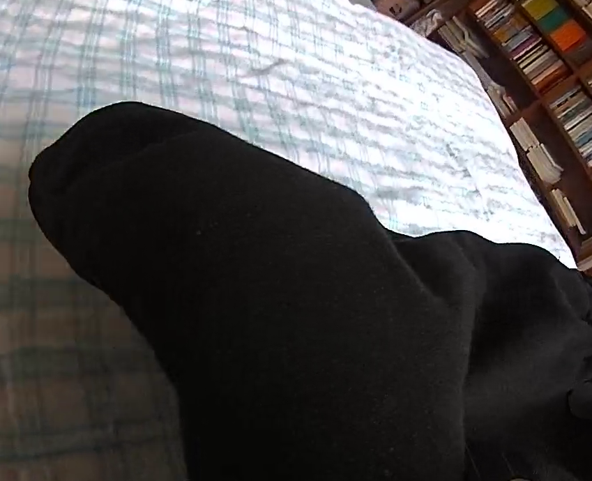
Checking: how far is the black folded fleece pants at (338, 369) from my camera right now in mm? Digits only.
81
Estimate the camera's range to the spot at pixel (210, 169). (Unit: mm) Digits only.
104
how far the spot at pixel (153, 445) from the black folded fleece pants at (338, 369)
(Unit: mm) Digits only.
135
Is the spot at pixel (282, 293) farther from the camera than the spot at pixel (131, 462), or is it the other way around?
spot at pixel (131, 462)
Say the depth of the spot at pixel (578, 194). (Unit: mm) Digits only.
1890
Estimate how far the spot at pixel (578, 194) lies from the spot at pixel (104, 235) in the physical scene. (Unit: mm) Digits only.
2352
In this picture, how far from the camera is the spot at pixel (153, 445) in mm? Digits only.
172
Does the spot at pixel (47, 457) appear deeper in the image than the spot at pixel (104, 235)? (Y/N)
Y
